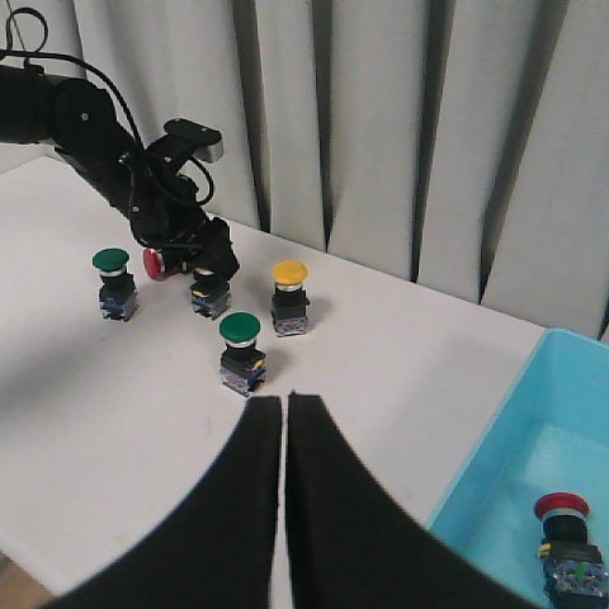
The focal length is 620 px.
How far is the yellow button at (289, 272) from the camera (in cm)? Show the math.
Physical size: about 3.5 cm
Edges: (272, 272), (306, 272)
Apparent size = 306 - 272 = 34 px
Depth = focal length * physical size / apparent size = 620 * 3.5 / 34 = 63.8 cm
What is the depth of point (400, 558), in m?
0.065
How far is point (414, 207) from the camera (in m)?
0.703
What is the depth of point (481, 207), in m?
0.643
